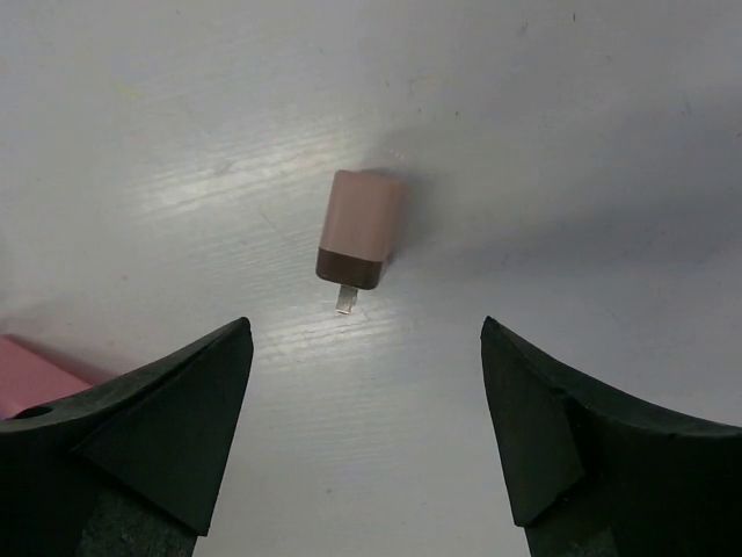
### In a selfie-style mirrored version of this photo, is the pink socket block located at (31, 382) on the left side?
No

### If a cloth were dragged sideways across the view toward the right, which would be the final one it met, the pink socket block located at (31, 382) or the prong located at (346, 298)?
The prong

